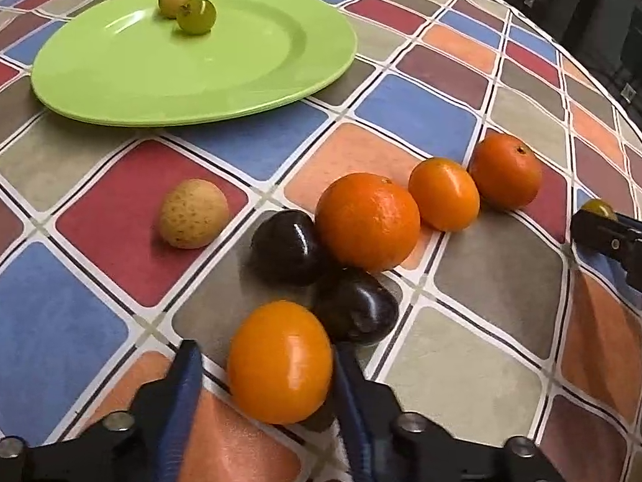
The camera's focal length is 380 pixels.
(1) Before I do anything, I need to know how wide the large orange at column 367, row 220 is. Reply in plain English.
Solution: Something like 39 millimetres.
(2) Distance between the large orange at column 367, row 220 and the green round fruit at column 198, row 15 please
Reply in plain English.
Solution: About 200 millimetres, straight-line.
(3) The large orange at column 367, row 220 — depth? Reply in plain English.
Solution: Its depth is about 125 millimetres.
